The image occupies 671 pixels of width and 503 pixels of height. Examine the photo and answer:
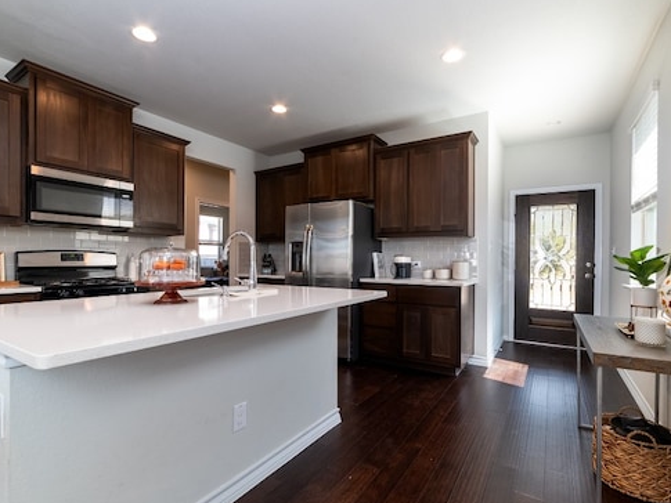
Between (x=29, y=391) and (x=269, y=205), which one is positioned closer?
(x=29, y=391)

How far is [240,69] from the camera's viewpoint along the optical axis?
2.94m

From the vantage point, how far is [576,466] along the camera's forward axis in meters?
1.95

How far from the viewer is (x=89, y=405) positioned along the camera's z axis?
116cm

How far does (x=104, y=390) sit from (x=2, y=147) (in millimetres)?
2468

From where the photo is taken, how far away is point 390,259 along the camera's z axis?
4447mm

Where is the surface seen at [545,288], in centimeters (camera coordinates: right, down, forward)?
(279, 49, 476)

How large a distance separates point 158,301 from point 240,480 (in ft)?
3.09

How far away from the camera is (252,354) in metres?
1.79

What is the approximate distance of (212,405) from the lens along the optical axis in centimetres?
159

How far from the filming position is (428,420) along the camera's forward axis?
2.50 metres

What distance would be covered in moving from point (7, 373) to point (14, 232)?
2.61m

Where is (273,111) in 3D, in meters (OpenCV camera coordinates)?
(-0.66, -1.49, 3.79)

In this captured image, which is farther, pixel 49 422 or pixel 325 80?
pixel 325 80

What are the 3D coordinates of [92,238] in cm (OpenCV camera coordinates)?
(-234, -12, 339)

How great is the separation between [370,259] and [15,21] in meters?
3.56

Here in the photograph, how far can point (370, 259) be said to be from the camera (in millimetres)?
4275

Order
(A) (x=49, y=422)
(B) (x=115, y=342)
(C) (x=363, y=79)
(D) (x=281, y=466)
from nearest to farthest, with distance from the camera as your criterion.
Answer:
(B) (x=115, y=342), (A) (x=49, y=422), (D) (x=281, y=466), (C) (x=363, y=79)

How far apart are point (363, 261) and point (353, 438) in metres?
2.16

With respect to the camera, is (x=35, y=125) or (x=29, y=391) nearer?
(x=29, y=391)

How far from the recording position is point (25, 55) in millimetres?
2732

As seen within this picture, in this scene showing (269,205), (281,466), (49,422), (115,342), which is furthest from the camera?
(269,205)

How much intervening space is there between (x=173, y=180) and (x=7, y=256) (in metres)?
1.54
